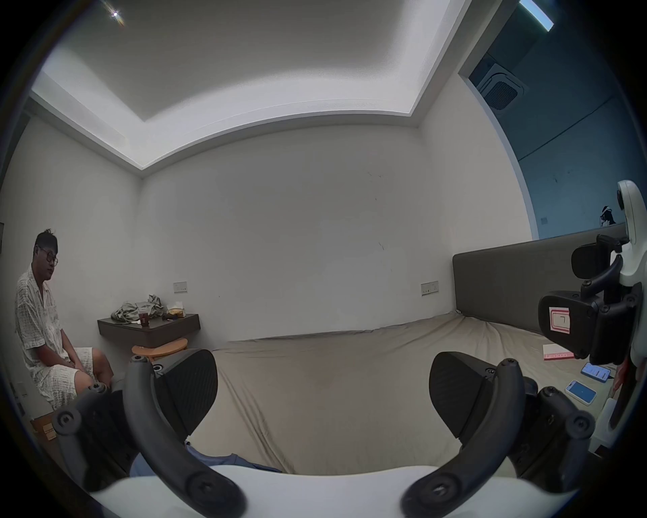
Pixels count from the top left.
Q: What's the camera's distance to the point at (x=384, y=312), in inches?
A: 57.0 in
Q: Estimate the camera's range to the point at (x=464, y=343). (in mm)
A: 811 mm
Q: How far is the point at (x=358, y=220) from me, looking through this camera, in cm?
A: 149.4 cm
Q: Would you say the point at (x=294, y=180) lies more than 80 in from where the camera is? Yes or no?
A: No
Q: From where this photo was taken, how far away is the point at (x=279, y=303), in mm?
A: 1449 mm
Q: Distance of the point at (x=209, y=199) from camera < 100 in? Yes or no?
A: Yes
